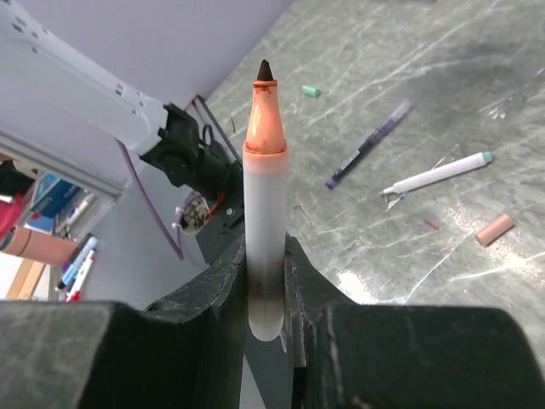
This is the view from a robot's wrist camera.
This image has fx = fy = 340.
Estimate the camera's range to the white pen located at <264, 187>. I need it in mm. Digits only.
104

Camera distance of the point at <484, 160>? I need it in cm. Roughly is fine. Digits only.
32

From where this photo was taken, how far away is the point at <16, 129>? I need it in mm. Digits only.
636

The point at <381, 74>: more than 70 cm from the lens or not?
No

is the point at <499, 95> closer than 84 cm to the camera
Yes

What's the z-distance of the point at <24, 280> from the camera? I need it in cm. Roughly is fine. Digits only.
198

